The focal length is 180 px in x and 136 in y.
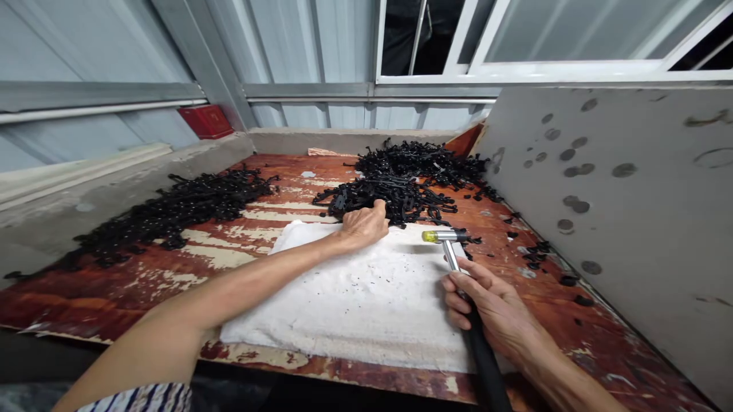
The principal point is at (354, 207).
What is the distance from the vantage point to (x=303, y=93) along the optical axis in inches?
28.31

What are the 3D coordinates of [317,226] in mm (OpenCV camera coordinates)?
(-77, 53, 375)

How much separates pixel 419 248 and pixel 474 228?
0.169m

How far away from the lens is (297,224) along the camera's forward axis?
391mm

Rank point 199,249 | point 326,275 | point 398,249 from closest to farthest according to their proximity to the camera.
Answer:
1. point 326,275
2. point 398,249
3. point 199,249

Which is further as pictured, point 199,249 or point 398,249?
point 199,249

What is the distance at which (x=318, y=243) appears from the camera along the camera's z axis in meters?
0.251

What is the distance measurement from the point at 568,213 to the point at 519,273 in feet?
0.563

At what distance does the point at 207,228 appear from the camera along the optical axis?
1.344 feet

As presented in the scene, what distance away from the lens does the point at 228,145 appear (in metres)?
0.686

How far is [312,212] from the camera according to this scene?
17.73 inches

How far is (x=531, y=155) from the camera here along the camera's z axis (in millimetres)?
408

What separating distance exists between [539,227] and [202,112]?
107.5 cm

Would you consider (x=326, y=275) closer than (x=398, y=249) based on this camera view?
Yes

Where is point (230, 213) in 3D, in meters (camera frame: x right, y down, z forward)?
(-0.296, 0.019, 0.429)

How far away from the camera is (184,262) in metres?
0.331

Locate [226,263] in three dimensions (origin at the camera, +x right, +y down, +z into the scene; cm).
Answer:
(-23.5, 13.8, 32.9)

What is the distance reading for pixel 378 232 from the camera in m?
0.285

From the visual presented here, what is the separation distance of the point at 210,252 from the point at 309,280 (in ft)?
0.748

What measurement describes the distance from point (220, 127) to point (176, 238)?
619mm

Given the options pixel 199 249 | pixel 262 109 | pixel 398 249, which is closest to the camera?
pixel 398 249

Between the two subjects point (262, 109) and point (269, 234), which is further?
point (262, 109)

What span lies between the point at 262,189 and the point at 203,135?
0.452 meters
